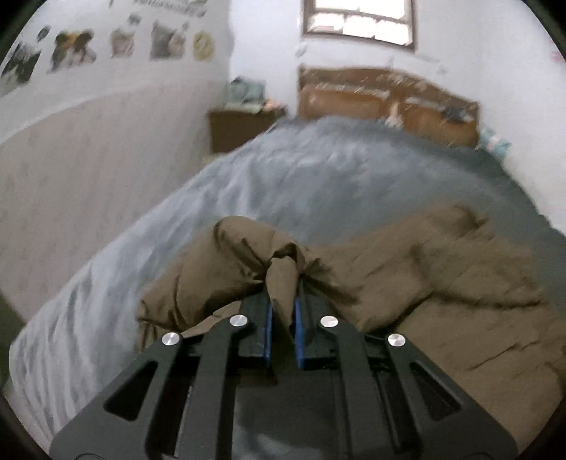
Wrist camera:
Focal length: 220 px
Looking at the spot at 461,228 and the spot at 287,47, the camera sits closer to the spot at 461,228.
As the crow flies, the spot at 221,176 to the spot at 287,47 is 1.845 metres.
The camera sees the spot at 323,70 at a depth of 1.611 metres.
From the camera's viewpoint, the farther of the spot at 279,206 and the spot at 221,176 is the spot at 221,176.
